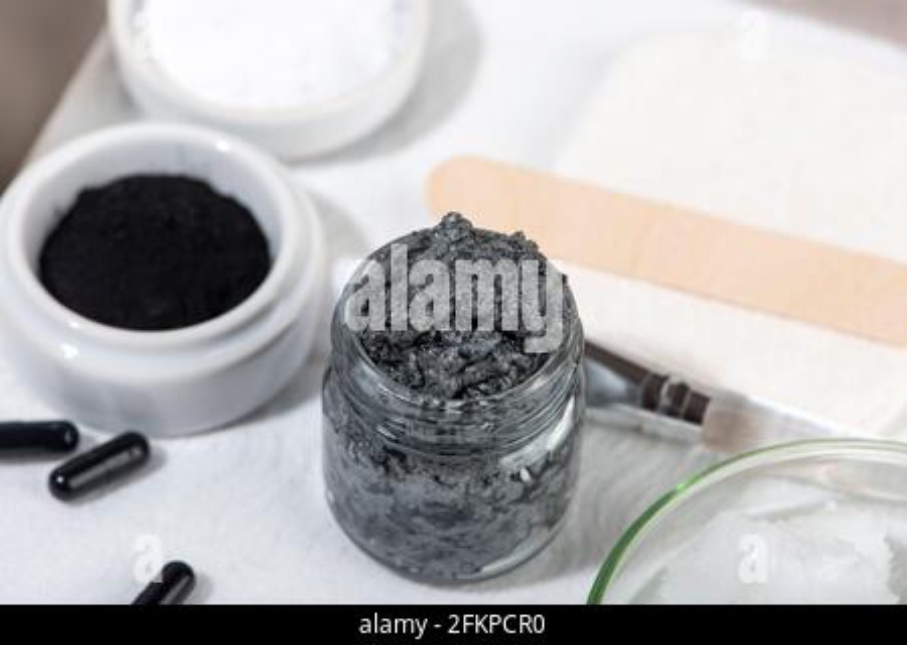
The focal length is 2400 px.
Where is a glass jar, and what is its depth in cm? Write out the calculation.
Pixel: (450, 462)
Opposite edges: (323, 458), (577, 466)
Apparent size = sqrt((577 - 323)^2 + (466 - 458)^2) = 254 px
Real size: about 4.6 cm
Depth = focal length * real size / apparent size = 2400 * 4.6 / 254 = 43.5 cm
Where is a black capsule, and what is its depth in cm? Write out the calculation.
Pixel: (99, 466)
Opposite edges: (51, 490), (148, 444)
Apparent size = sqrt((148 - 51)^2 + (490 - 444)^2) = 107 px
Real size: about 2.1 cm
Depth = focal length * real size / apparent size = 2400 * 2.1 / 107 = 47.1 cm
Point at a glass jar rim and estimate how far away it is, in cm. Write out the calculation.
Pixel: (472, 404)
Opposite edges: (333, 349), (579, 367)
Apparent size = sqrt((579 - 333)^2 + (367 - 349)^2) = 247 px
Real size: about 4.3 cm
Depth = focal length * real size / apparent size = 2400 * 4.3 / 247 = 41.8 cm
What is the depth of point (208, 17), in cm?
52.3
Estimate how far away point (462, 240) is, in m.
0.426
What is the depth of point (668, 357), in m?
0.476
